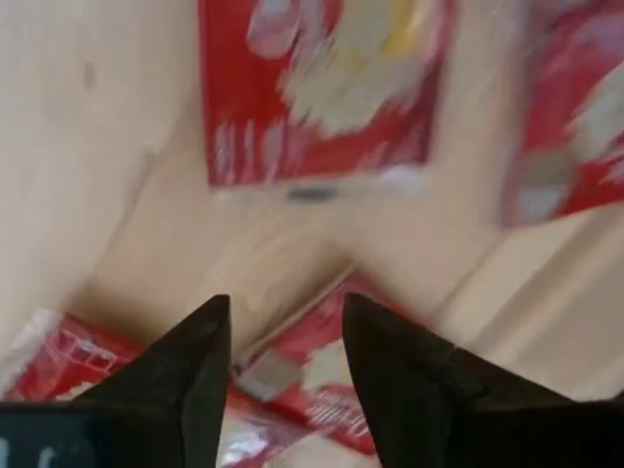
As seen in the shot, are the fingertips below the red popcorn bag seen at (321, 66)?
Yes

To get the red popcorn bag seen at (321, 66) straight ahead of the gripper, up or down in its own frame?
Up

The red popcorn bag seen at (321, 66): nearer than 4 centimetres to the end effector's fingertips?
No

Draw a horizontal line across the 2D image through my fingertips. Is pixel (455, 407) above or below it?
Below

